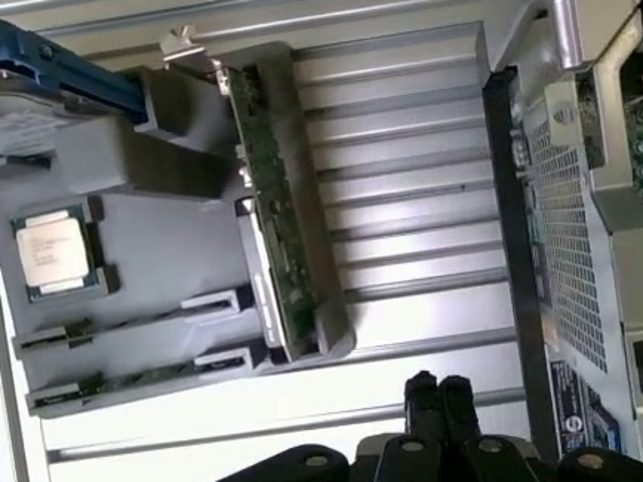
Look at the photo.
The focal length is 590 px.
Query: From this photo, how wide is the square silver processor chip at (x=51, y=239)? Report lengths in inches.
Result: 1.7 inches or so.
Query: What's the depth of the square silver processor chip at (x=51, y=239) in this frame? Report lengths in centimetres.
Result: Looks like 36.2 centimetres.
